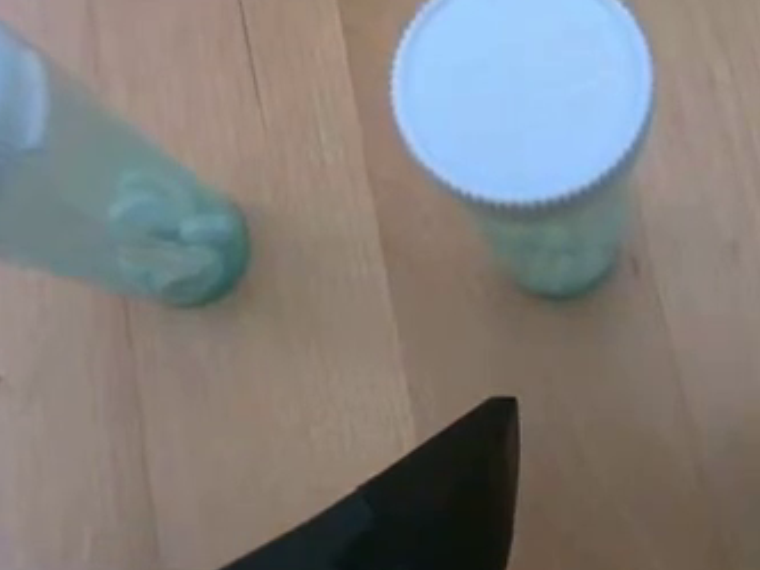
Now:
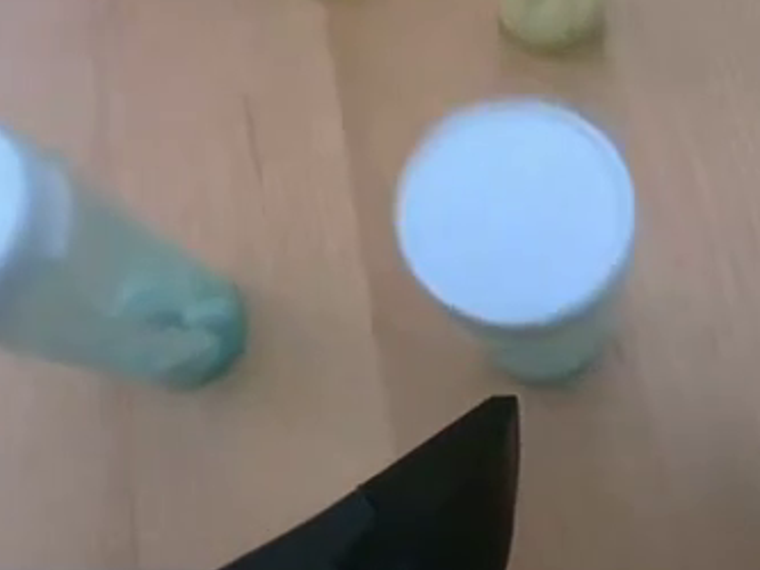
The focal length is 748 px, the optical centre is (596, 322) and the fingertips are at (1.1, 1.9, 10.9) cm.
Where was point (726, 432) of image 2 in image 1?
[751, 358]
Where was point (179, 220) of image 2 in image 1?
[176, 132]
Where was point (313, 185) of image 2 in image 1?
[314, 95]
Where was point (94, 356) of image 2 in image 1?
[88, 266]
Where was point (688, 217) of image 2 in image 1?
[708, 124]
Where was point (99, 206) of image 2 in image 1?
[75, 94]
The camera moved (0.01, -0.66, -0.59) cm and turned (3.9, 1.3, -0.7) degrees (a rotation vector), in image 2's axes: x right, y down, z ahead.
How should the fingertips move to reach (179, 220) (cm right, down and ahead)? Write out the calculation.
Same point in image 1: (176, 132)
Lens distortion: small
With the camera's turn undone = (176, 132) rotated by (-3.9, -1.3, 0.7) degrees = (162, 178)
Parallax in y = 178 - 220 = -42 px
Pixels from centre = 178 - 322 = -144 px
Depth = (focal length × move down - pixels from centre × move ahead) / parallax = (748 × (-0.66) - (-144) × (-0.59)) / (-42) = (-493.68 - 84.96) / (-42) = -578.64 / (-42) = 13.8 cm
Right of the camera = (x - centre x) × depth / focal length = (179 - 596) × 13.8 / 748 = -7.7 cm
Down from the camera = (y - centre y) × depth / focal length = (220 - 322) × 13.8 / 748 = -1.9 cm
Offset = (right, down, depth) - fingertips = (-7.7, -1.9, 13.8) - (1.1, 1.9, 10.9) = (-8.8, -3.8, 2.9) cm
Between the fingers? no
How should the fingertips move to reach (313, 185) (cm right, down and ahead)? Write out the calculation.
Same point in image 1: (314, 95)
Lens distortion: small
With the camera's turn undone = (314, 95) rotated by (-3.9, -1.3, 0.7) degrees = (302, 144)
Parallax in y = 144 - 185 = -41 px
Pixels from centre = 144 - 322 = -178 px
Depth = (focal length × move down - pixels from centre × move ahead) / parallax = (748 × (-0.66) - (-178) × (-0.59)) / (-41) = (-493.68 - 105.02) / (-41) = -598.7 / (-41) = 14.6 cm
Right of the camera = (x - centre x) × depth / focal length = (313 - 596) × 14.6 / 748 = -5.5 cm
Down from the camera = (y - centre y) × depth / focal length = (185 - 322) × 14.6 / 748 = -2.7 cm
Offset = (right, down, depth) - fingertips = (-5.5, -2.7, 14.6) - (1.1, 1.9, 10.9) = (-6.6, -4.6, 3.7) cm
Between the fingers? no
